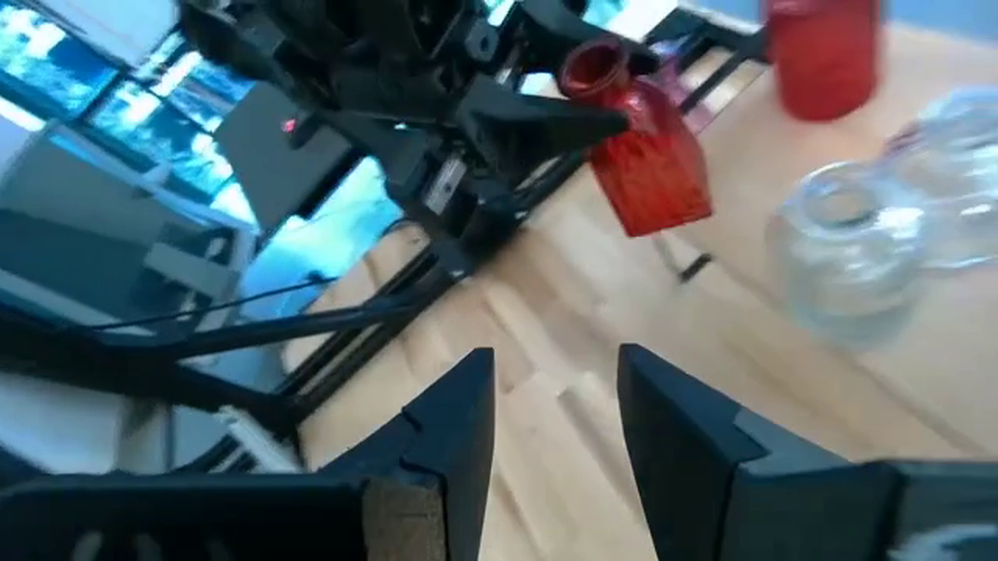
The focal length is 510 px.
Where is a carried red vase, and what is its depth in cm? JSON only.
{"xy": [649, 165], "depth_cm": 25.9}
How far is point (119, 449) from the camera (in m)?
2.447
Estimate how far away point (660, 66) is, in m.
0.241
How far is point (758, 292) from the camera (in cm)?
44.6
